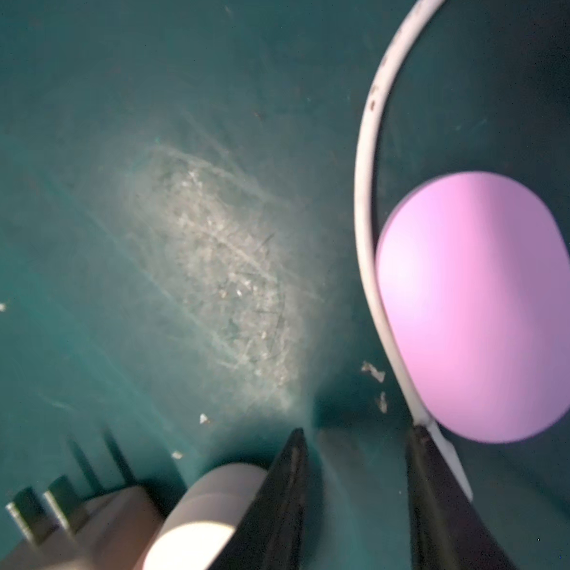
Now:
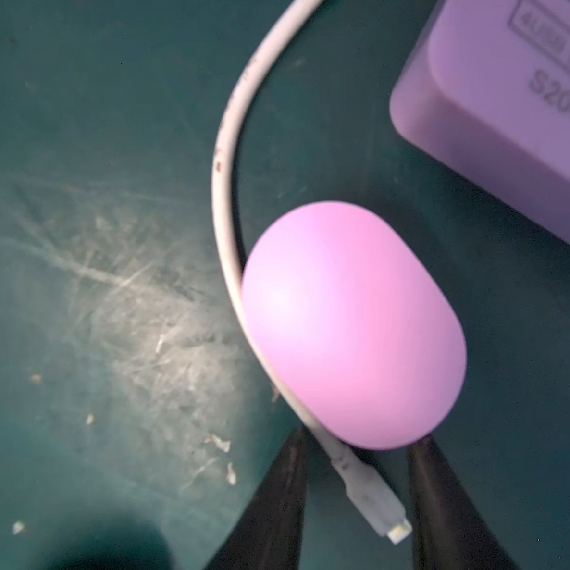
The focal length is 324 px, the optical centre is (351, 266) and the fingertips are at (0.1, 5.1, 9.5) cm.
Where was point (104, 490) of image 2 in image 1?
[272, 399]
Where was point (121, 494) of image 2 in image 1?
[285, 405]
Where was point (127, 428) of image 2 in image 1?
[294, 347]
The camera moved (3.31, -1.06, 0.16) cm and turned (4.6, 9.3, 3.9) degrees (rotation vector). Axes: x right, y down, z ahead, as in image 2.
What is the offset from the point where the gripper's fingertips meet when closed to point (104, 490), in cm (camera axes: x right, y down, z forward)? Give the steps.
Match in image 1: (272, 399)
Lens distortion: small
Without the rotation = (272, 399) rotated by (-4.6, -9.3, -3.9) degrees = (220, 446)
Disparity in x = 220 - 104 = 116 px
Pixels from centre = 220 - 351 = -131 px
Depth = (focal length * move right - pixels from centre * move ahead) / disparity = (324 * 3.31 - (-131) * 0.16) / 116 = (1072.44 - (-20.96)) / 116 = 1093.4 / 116 = 9.4 cm
Right of the camera ~ -7.2 cm
Down from the camera ~ 6.1 cm
From the fingertips = (right, down, depth) - fingertips = (-7.2, 6.1, 9.4) - (0.1, 5.1, 9.5) = (-7.3, 1.0, -0.1) cm
Would closing now pinch that exact spot? no
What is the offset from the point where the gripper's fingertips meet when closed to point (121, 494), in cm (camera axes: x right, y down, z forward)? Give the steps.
Match in image 1: (285, 405)
Lens distortion: small
Without the rotation = (285, 405) rotated by (-4.6, -9.3, -3.9) degrees = (236, 451)
Disparity in x = 236 - 121 = 115 px
Pixels from centre = 236 - 351 = -115 px
Depth = (focal length * move right - pixels from centre * move ahead) / disparity = (324 * 3.31 - (-115) * 0.16) / 115 = (1072.44 - (-18.4)) / 115 = 1090.84 / 115 = 9.5 cm
Right of the camera ~ -6.7 cm
Down from the camera ~ 6.3 cm
From the fingertips = (right, down, depth) - fingertips = (-6.7, 6.3, 9.5) - (0.1, 5.1, 9.5) = (-6.8, 1.2, 0.0) cm
Would closing now pinch that exact spot? no
